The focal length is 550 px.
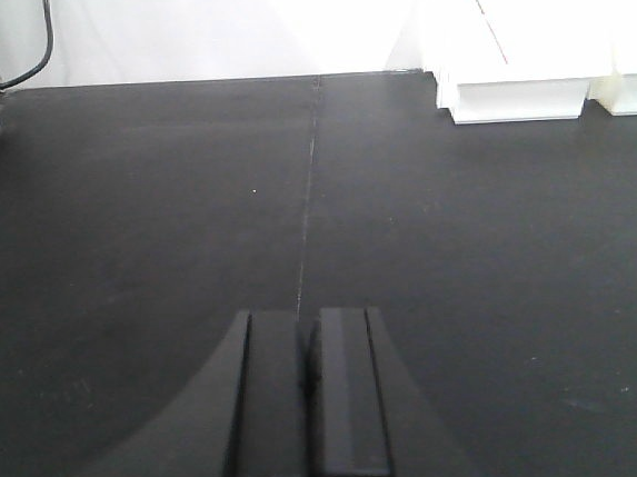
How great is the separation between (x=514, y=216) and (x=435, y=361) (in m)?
0.17

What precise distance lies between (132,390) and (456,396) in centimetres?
17.8

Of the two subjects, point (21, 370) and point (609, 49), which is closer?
point (21, 370)

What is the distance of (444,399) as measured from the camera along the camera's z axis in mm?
296

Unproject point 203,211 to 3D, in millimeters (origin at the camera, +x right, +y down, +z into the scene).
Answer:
(-99, -23, 474)

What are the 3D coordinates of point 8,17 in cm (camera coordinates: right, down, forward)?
(-43.3, -30.9, 74.8)

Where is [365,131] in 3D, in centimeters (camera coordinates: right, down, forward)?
(5.1, -11.6, 59.4)

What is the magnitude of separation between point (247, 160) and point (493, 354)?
1.062 feet

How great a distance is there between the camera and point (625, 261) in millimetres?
383

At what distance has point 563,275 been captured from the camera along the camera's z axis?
375 millimetres

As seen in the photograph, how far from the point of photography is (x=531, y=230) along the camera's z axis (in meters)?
0.42

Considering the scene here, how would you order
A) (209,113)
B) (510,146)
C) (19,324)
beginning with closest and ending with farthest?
(19,324), (510,146), (209,113)

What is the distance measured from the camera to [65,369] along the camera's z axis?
330 mm

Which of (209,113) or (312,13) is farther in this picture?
(312,13)

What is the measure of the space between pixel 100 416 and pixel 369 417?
0.26 m

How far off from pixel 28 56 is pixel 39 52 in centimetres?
1.9

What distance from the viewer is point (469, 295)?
36.3 centimetres

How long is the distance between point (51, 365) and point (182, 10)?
1.838 feet

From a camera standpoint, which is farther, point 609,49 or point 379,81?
point 379,81

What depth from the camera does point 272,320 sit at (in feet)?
0.35

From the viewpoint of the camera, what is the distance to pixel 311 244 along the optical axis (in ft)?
1.39

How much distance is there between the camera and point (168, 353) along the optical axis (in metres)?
0.34

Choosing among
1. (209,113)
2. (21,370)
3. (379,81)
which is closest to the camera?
(21,370)
